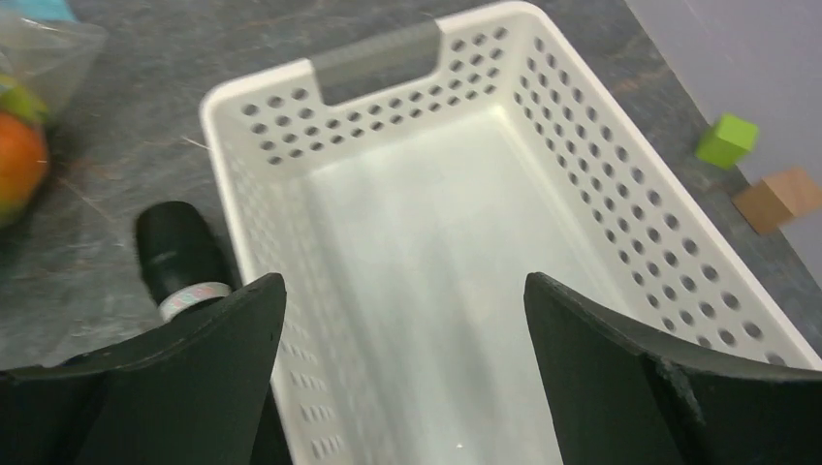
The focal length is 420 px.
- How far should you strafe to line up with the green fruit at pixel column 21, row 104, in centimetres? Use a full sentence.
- The arm's lateral step to align the jaws with the green fruit at pixel column 21, row 104 is 24.1 cm to the left.
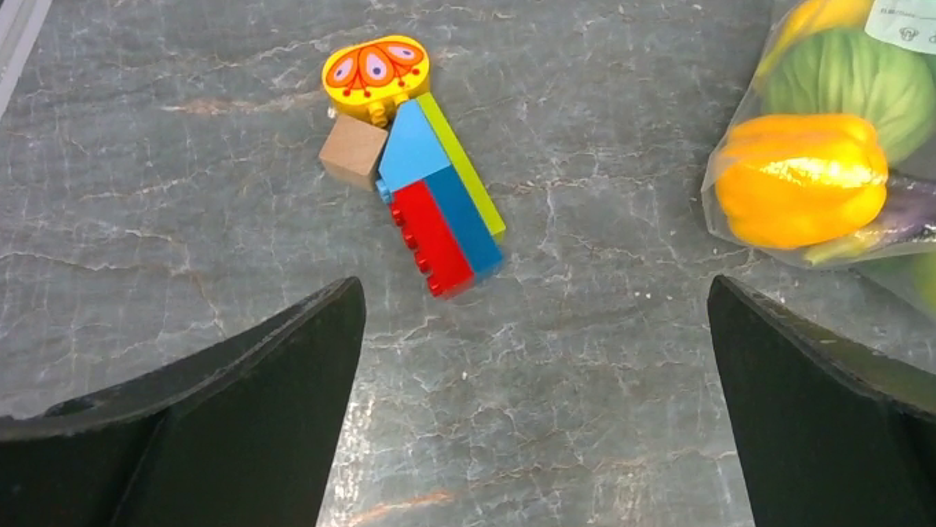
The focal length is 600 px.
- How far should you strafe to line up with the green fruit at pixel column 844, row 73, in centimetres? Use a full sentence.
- The arm's lateral step to align the jaws with the green fruit at pixel column 844, row 73 is 17.1 cm to the right.
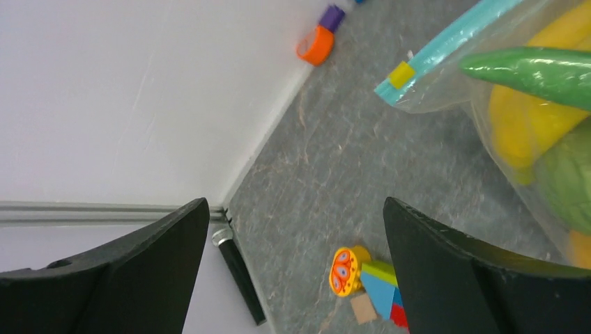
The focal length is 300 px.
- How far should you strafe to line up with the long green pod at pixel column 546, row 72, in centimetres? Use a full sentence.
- The arm's lateral step to align the jaws with the long green pod at pixel column 546, row 72 is 11.4 cm to the right.
